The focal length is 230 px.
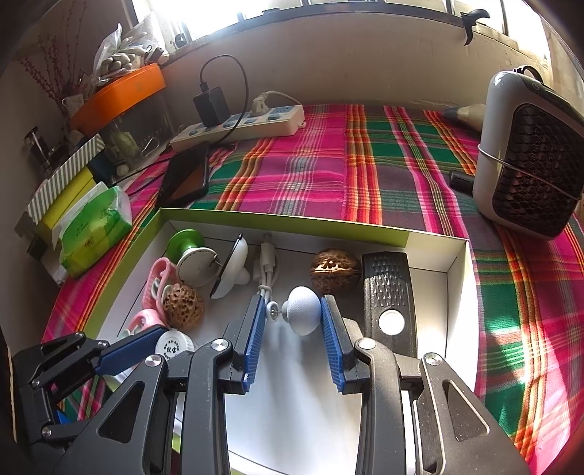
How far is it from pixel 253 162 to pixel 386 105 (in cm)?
27.6

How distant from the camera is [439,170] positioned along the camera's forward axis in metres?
0.195

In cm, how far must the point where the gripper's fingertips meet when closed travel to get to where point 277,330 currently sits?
1.7

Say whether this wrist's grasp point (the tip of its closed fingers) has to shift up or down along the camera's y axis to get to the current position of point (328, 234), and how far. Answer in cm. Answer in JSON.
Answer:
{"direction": "up", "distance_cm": 4.3}

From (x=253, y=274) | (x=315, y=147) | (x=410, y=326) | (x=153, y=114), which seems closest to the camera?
(x=410, y=326)

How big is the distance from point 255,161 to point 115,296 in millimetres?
212

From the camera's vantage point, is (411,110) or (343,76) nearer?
(411,110)

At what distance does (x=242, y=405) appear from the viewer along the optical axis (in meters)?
0.103

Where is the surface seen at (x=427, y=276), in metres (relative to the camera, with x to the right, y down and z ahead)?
(0.089, 0.020, 0.126)

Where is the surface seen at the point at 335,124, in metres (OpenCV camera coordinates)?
(0.068, -0.182, 0.300)

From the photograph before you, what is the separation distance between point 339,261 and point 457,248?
0.072 metres

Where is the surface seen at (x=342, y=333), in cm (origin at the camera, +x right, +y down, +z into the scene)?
(2.1, 3.6, 8.6)

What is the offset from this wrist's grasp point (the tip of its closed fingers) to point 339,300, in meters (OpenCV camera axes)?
(0.029, -0.003, 0.002)

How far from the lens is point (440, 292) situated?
0.118 metres

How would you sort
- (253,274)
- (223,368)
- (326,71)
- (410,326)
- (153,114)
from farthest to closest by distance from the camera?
(153,114) → (326,71) → (253,274) → (410,326) → (223,368)

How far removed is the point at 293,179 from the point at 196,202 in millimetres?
111

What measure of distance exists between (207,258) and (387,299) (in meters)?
0.116

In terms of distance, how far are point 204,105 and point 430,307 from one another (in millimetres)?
407

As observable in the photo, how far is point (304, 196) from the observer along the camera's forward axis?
201 mm

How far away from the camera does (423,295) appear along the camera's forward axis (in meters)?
0.120

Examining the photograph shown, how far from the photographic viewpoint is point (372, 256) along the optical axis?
122mm

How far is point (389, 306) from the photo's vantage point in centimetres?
10.2

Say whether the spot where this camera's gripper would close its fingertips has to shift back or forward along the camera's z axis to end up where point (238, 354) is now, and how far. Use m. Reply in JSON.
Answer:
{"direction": "back", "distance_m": 0.054}

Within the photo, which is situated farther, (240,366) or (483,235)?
(483,235)

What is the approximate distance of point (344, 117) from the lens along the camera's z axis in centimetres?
31.3

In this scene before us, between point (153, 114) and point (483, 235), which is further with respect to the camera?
point (153, 114)

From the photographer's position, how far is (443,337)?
0.330ft
